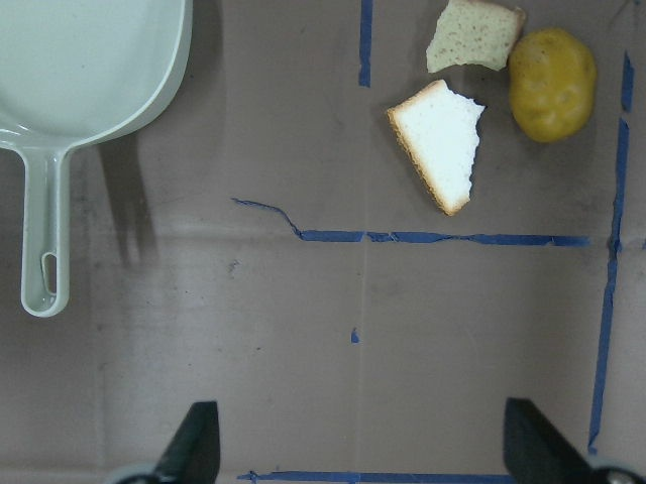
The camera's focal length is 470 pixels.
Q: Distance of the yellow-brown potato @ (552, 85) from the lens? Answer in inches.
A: 14.8 in from the camera.
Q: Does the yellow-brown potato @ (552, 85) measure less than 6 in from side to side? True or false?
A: true
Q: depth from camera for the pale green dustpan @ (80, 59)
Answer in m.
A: The depth is 0.412 m.
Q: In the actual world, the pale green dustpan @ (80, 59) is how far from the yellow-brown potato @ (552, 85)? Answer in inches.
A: About 15.8 in.
